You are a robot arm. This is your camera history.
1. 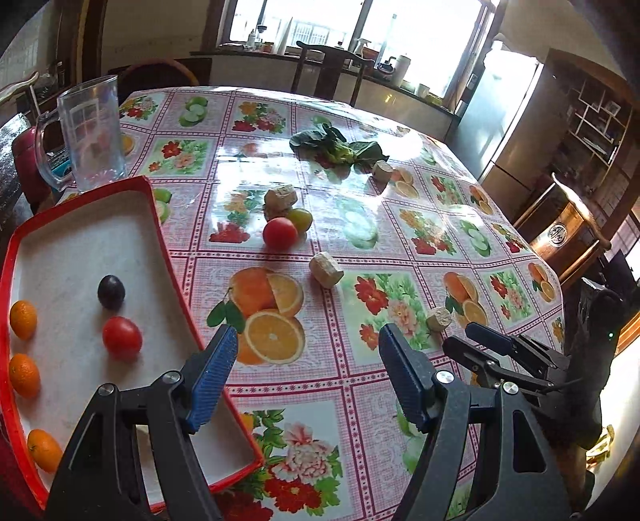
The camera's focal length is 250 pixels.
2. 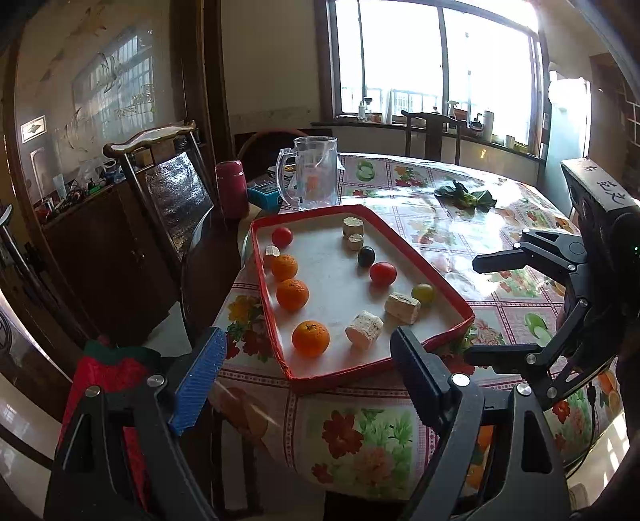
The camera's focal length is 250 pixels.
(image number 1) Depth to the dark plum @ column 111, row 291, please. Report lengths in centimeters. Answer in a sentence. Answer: The depth is 14.7 cm.
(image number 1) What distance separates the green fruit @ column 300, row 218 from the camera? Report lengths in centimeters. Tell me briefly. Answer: Roughly 25.2 cm.
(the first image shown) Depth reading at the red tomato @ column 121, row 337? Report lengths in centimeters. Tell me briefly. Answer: Around 12.6 cm.
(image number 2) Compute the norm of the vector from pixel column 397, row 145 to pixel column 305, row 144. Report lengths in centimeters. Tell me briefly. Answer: Close to 144.7 cm.
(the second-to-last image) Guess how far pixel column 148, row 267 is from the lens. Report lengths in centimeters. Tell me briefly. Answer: Looks like 18.9 cm.
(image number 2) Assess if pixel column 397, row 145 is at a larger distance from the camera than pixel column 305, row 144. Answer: yes
